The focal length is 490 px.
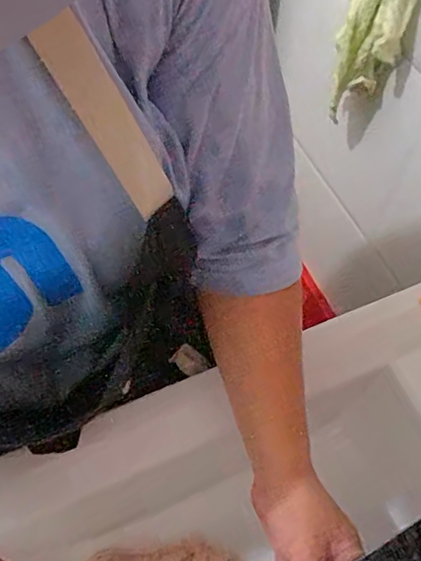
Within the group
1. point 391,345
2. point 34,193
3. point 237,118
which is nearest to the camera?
point 34,193

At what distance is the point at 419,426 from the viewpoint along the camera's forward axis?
0.49 meters

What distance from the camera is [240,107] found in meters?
0.28

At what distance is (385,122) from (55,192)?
58.4 centimetres

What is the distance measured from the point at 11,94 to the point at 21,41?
0.02m

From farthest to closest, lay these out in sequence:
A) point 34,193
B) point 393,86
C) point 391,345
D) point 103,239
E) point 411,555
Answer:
point 393,86, point 391,345, point 411,555, point 103,239, point 34,193

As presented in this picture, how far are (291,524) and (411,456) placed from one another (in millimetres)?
195

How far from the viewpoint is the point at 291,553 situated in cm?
36.1

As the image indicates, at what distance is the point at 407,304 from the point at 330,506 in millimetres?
255

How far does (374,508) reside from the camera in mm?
494

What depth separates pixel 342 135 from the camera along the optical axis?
2.564ft

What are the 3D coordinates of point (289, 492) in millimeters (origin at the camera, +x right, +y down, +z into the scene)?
(60, 163, 366)

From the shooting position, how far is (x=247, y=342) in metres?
0.36

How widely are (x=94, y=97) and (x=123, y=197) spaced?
0.169 ft

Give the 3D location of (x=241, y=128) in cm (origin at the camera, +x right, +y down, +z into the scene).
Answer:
(1.9, -9.0, 29.2)

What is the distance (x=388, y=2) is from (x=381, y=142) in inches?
8.18

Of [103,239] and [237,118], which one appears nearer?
[103,239]

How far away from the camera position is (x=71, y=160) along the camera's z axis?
22.5 centimetres

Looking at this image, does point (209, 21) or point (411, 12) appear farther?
point (411, 12)

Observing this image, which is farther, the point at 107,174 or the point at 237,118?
the point at 237,118

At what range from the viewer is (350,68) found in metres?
0.61

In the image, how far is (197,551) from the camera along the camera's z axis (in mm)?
515

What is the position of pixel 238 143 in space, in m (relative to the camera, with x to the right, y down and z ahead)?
(0.017, -0.083, 0.297)
